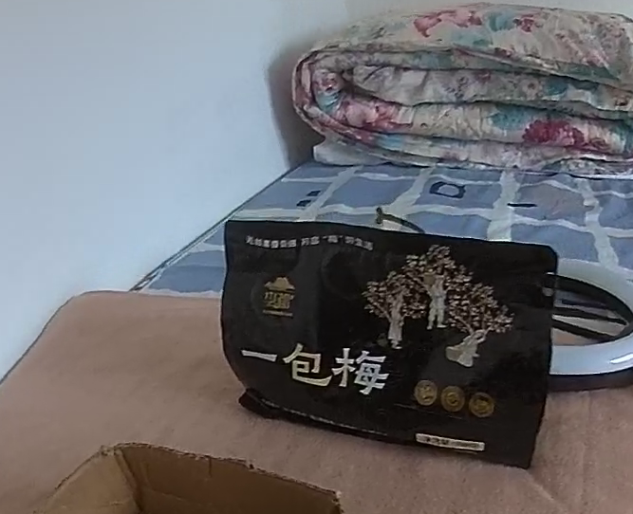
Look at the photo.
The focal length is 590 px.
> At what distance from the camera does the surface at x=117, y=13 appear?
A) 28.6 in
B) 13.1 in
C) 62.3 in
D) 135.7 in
A)
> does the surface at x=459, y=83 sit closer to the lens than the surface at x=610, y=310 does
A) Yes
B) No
B)
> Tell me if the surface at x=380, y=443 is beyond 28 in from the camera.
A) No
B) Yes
A)
